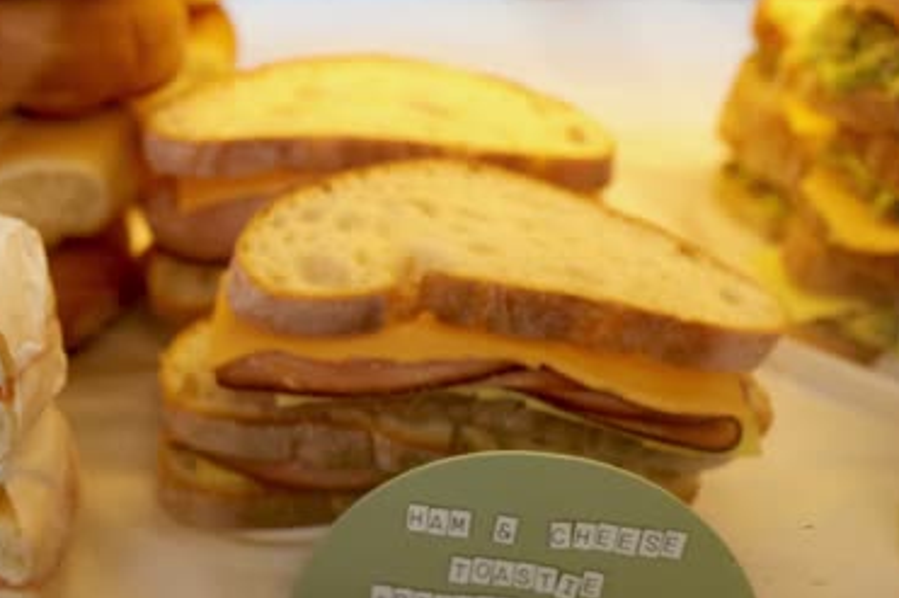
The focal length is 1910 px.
In this image, the depth of the slice of ham at [478, 376] is roughly 0.428 metres.
The range from the camera to the slice of cheddar cheese at [502, 349] is 0.429 metres.
Relative to the camera, the toasted bread slice at [493, 267] sits at a depth of 0.438 metres.
